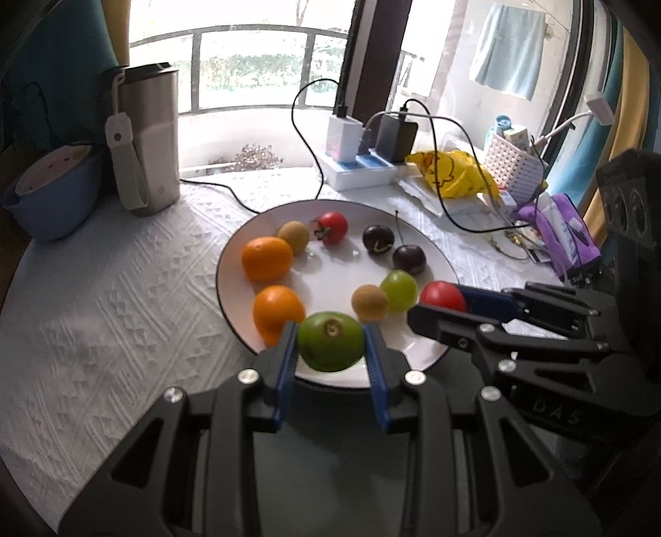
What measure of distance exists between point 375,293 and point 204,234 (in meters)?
0.17

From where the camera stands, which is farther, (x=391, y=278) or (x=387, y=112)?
(x=387, y=112)

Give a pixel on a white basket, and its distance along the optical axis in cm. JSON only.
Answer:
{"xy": [517, 169], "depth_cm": 30.4}

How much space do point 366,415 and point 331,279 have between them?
106 millimetres

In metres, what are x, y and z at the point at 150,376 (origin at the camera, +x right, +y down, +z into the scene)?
(-0.115, 0.071, 0.123)

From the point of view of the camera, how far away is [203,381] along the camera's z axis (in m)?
0.13

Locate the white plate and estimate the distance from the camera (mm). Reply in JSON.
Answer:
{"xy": [231, 256], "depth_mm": 171}

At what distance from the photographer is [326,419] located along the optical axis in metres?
0.13

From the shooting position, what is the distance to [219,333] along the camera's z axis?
0.517 feet

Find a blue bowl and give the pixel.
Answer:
(54, 194)

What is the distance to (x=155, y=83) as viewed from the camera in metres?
0.14

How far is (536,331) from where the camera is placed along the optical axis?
0.19 meters

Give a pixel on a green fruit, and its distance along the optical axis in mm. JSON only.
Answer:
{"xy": [329, 340], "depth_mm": 103}

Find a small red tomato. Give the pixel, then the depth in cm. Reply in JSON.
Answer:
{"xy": [333, 226], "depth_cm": 21.5}

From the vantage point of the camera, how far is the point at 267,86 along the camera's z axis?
54.32 inches

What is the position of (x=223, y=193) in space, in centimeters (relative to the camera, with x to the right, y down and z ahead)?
(-12.4, -8.8, 27.5)

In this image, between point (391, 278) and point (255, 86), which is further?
point (255, 86)

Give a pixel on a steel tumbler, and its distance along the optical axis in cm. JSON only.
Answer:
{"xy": [147, 136], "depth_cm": 16.7}

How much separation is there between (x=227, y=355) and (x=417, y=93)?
7.307ft

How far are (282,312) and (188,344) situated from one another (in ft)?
0.24

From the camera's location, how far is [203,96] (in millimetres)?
1259

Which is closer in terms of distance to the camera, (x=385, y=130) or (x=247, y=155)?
(x=385, y=130)

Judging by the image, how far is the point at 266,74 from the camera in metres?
1.31
